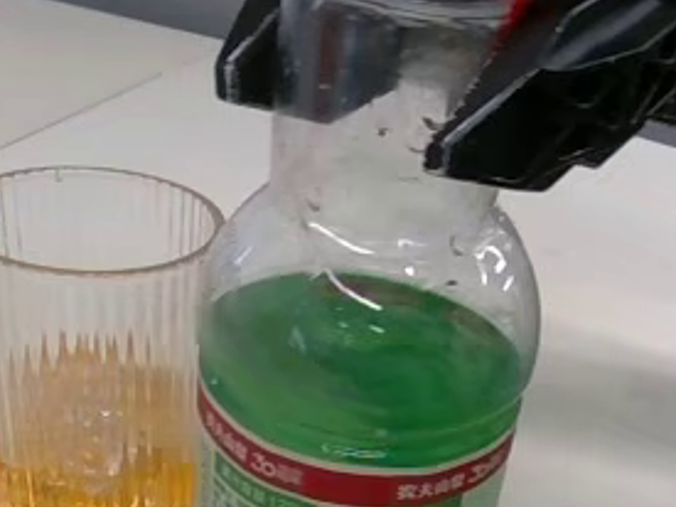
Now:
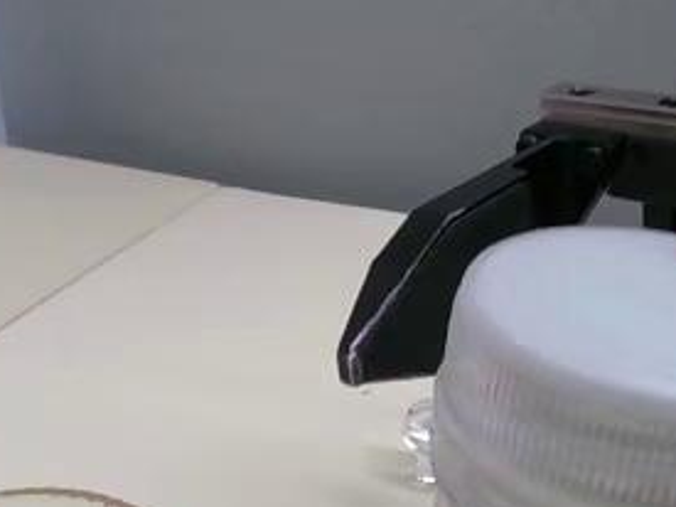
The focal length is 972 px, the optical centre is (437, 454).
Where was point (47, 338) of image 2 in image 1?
[69, 148]
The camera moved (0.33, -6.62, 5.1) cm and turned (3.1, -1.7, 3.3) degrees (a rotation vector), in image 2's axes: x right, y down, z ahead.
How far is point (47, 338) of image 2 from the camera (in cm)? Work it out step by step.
In image 1: (69, 148)
Lens distortion: small
With the camera's turn undone = (69, 148) rotated by (-3.1, 1.7, -3.3) degrees = (92, 228)
Shift in y = 228 - 338 = -110 px
Pixels from centre = 228 - 454 = -226 px
Depth = (focal length * move down - pixels from centre * move ahead) / shift = (972 * (-6.62) - (-226) * 5.1) / (-110) = (-6434.64 - (-1152.6)) / (-110) = -5282.04 / (-110) = 48.0 cm
